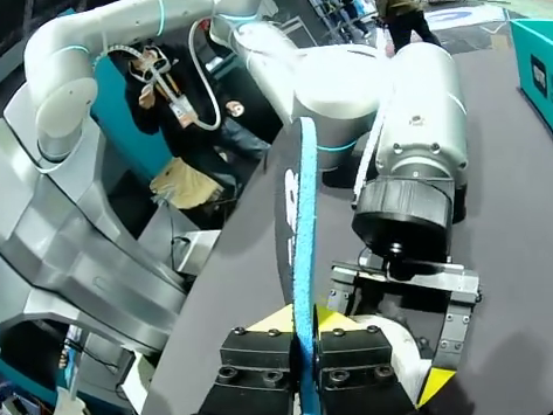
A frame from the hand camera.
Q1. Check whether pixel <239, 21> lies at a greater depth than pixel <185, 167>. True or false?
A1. False

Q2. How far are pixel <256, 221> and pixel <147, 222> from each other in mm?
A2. 829

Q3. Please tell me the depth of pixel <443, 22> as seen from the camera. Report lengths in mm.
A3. 2792

